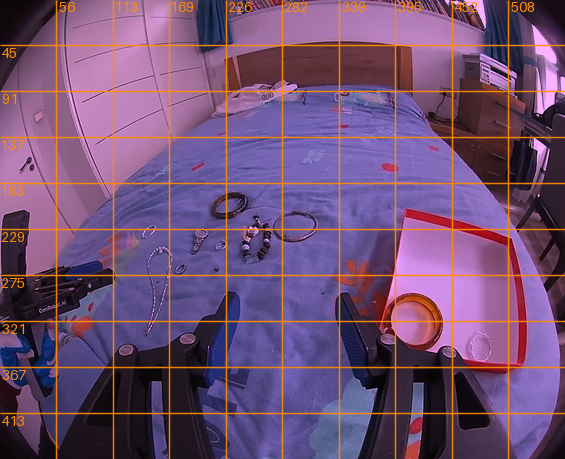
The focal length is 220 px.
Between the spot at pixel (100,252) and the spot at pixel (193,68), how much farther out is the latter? Behind the spot at pixel (100,252), at a greater camera distance, sits the spot at pixel (193,68), by 0.986 meters.
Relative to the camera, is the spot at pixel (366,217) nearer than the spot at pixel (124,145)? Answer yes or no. yes
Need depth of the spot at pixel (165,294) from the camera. Relative to the camera, the spot at pixel (165,294) sits at a depth of 0.294 meters.
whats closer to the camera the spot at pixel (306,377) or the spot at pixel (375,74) Of the spot at pixel (306,377) and the spot at pixel (375,74), the lower depth value goes to the spot at pixel (306,377).
